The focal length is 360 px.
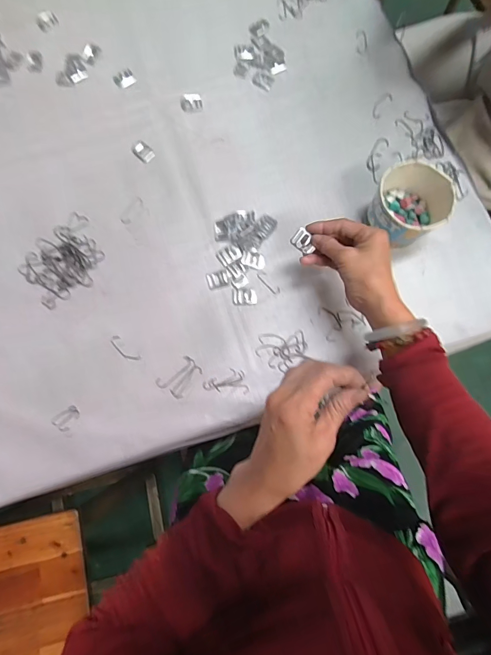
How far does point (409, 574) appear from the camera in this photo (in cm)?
39.2

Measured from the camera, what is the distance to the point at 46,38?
587mm

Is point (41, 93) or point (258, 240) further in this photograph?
point (41, 93)

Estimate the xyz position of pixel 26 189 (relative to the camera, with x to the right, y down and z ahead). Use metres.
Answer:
(-0.312, -0.196, 0.519)

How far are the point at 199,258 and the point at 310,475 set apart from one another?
1.066 feet

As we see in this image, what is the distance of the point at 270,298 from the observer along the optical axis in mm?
490

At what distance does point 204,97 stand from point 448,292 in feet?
1.505

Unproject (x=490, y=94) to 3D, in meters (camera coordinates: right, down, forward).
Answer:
(0.411, -0.390, 0.612)

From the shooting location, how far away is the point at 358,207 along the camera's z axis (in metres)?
0.513

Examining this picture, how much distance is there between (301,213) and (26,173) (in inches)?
15.73

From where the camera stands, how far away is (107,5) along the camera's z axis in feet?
1.988

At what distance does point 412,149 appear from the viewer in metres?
0.528

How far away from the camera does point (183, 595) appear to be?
30.2 cm

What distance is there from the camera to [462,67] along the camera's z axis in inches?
25.45

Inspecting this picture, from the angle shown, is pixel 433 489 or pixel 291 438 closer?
pixel 291 438

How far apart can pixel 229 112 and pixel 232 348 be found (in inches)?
14.23

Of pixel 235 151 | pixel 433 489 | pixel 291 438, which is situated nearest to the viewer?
pixel 291 438

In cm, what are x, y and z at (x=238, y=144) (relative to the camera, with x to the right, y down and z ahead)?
(-1.0, -27.1, 54.1)

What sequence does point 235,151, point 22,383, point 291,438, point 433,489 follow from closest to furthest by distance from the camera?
point 291,438
point 433,489
point 22,383
point 235,151

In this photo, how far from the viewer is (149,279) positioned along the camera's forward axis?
500mm

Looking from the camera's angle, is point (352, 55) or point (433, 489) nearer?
point (433, 489)

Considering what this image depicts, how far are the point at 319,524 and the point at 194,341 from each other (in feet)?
0.863

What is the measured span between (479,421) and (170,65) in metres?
0.646
